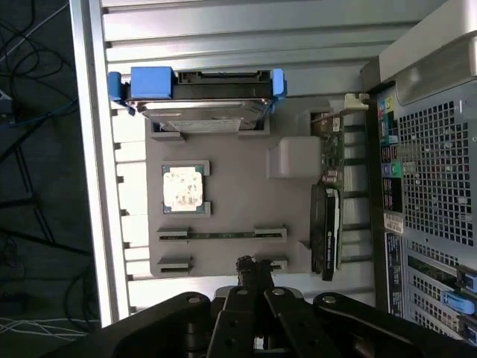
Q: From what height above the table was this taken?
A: It's 34.6 cm up.
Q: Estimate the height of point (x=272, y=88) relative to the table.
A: Its height is 15.4 cm.
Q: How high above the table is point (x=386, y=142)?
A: It's 2.3 cm up.
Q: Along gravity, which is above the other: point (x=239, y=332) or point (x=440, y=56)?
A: Point (x=239, y=332) is higher.
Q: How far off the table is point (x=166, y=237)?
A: Its height is 2.2 cm.
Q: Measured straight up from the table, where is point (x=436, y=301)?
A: It's 6.0 cm up.
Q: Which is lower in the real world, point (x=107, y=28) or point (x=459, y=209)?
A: Point (x=107, y=28) is lower.
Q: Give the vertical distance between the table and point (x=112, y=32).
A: It's 0.0 cm up.
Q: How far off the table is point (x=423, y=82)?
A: It's 9.2 cm up.
